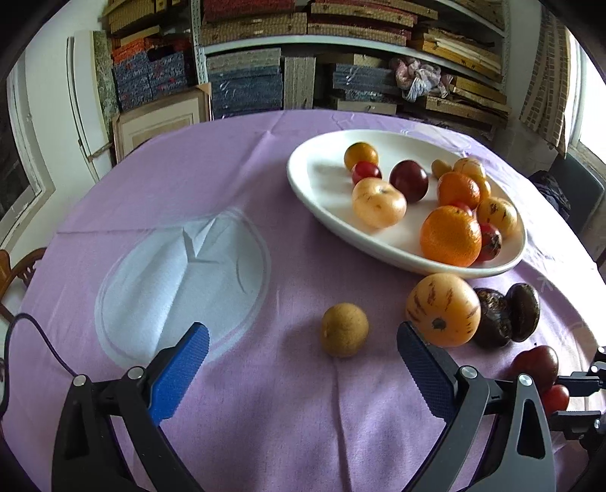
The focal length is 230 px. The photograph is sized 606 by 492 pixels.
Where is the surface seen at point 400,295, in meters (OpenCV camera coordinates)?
(0.069, 0.027, 0.154)

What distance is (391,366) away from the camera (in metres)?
0.120

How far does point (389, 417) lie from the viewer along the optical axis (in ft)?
0.326

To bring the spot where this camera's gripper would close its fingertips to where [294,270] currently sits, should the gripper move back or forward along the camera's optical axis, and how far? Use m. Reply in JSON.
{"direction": "forward", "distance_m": 0.039}

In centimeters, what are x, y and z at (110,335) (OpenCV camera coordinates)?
(-14.9, 6.0, 12.6)

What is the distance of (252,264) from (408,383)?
13.5 cm

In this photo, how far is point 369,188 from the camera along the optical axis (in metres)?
0.174

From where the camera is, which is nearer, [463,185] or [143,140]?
[463,185]

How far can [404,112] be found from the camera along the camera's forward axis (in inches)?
43.26

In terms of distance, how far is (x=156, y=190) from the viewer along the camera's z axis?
10.39 inches

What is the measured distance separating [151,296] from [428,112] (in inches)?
58.10

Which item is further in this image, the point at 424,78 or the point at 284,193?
the point at 424,78

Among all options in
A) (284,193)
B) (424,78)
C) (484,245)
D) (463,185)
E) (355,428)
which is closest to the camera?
(355,428)

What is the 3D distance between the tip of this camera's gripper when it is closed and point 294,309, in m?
0.018

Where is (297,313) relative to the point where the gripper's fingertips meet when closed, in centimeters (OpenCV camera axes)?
(-0.4, 0.1, 1.5)

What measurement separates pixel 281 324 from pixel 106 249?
0.215m

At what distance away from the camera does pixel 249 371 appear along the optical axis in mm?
119

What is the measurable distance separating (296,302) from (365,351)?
0.054 meters

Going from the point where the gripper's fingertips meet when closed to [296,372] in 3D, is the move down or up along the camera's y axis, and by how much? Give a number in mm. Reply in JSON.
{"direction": "down", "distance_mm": 30}

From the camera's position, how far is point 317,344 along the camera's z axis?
131mm

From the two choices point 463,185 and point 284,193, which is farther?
point 284,193

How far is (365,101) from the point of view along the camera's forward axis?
1.054 m

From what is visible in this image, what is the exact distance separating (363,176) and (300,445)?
21.9 cm

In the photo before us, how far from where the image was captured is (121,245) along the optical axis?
7.61 inches

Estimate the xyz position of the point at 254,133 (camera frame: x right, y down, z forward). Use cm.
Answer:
(-9.3, -23.3, 38.8)

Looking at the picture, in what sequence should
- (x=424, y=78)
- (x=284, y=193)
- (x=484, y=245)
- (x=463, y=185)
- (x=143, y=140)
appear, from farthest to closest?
(x=143, y=140) → (x=424, y=78) → (x=284, y=193) → (x=463, y=185) → (x=484, y=245)

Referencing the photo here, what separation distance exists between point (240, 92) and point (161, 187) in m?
1.095
